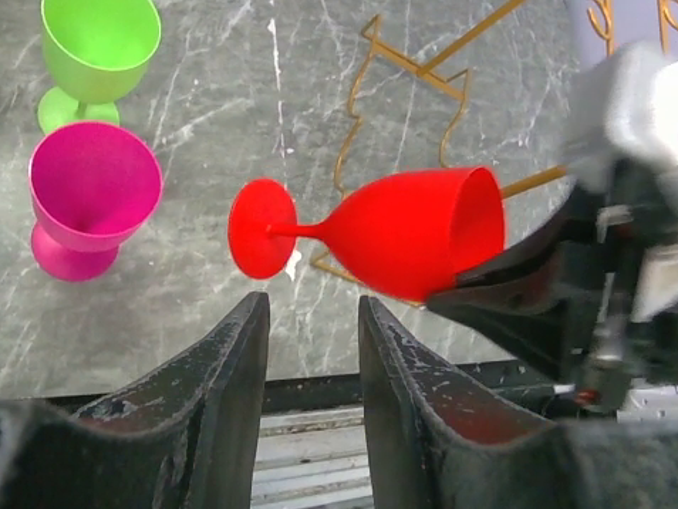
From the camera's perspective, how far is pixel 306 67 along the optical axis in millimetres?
680

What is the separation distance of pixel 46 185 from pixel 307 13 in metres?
0.444

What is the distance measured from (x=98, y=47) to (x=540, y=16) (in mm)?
795

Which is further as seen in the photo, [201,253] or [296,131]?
[296,131]

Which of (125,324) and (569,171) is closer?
(569,171)

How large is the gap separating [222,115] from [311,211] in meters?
0.146

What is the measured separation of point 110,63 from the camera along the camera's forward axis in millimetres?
468

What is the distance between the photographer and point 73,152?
38.7 cm

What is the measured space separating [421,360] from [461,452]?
44 mm

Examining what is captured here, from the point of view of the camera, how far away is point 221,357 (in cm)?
9.8

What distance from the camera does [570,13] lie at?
1.021 m

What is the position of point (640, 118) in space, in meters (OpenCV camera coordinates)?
(0.081, -0.037, 0.151)

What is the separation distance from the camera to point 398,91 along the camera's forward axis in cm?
75.0

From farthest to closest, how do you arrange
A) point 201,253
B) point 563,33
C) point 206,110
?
point 563,33 > point 206,110 > point 201,253

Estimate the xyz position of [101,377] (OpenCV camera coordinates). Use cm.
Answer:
(-21.0, 10.9, 48.8)

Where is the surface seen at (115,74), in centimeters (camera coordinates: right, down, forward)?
(-16.2, -13.1, 39.2)

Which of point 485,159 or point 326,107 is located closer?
point 326,107

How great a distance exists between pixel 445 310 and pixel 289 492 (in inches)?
13.24

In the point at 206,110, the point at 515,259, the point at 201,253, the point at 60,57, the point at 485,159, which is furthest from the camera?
the point at 485,159

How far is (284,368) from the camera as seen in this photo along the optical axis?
577mm

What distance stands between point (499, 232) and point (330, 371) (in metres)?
0.312

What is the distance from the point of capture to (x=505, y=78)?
874 mm

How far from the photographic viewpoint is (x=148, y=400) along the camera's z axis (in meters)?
0.078
